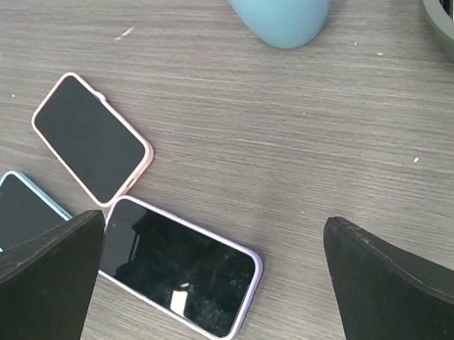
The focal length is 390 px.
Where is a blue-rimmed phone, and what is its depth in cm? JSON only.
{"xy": [20, 211], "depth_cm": 39.3}
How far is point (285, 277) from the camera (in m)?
0.296
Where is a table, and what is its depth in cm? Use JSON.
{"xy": [375, 142], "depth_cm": 29.2}
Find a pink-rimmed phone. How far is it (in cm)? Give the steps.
Location: (90, 137)
Opposite edges: (63, 165), (117, 113)
Size in the image = √((117 − 63)² + (165 − 113)²) = 75 px
Actual size ≈ 7.6 cm
Distance from the camera = focal length × actual size / size in the image = 390 × 7.6 / 75 = 39.5 cm
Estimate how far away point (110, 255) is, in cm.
34.4
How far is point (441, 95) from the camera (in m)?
0.281
